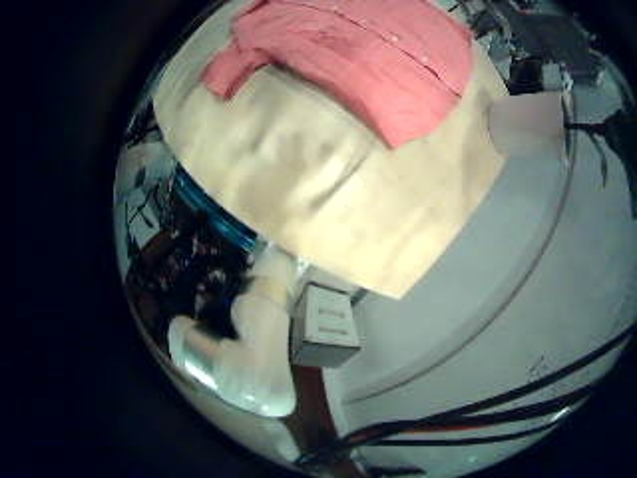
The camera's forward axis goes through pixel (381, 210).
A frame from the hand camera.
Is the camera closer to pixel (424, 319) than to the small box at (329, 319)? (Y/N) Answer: Y
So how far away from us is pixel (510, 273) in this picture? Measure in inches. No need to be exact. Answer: Approx. 21 inches
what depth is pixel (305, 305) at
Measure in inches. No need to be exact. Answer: Approx. 36 inches
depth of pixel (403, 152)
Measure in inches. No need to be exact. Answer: Approx. 11 inches
